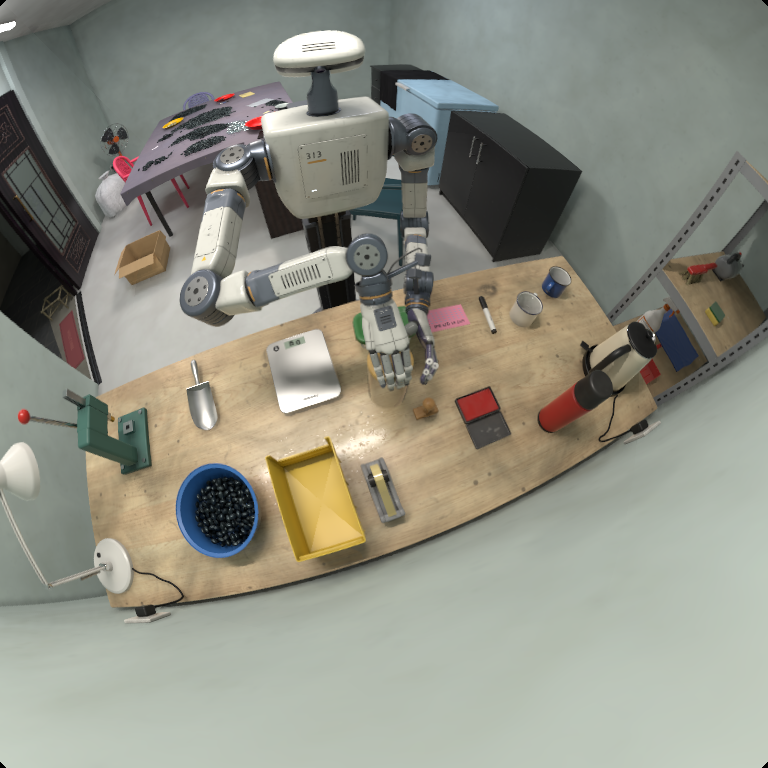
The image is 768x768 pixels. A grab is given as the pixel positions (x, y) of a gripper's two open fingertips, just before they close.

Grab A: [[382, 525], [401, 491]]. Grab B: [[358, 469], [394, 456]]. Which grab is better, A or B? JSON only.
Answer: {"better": "A", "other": "slips"}

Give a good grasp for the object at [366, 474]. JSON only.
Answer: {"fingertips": [[367, 494], [396, 483]]}

